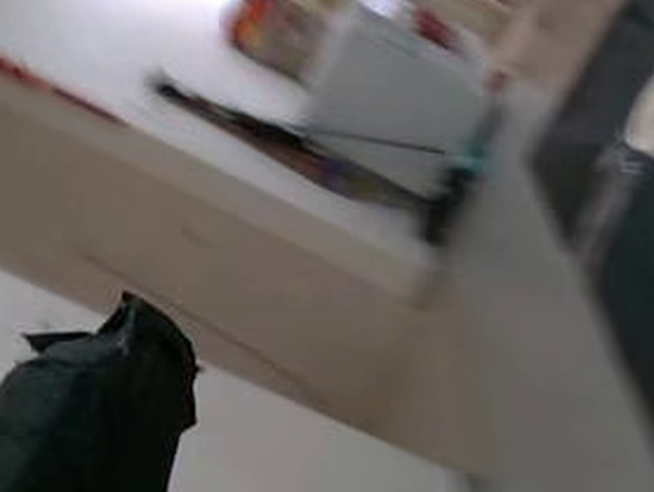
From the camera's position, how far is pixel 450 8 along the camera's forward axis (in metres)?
1.162

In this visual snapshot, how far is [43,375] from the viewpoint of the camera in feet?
0.273

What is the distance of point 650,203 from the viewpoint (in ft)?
1.575

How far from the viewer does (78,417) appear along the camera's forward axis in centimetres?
7.8
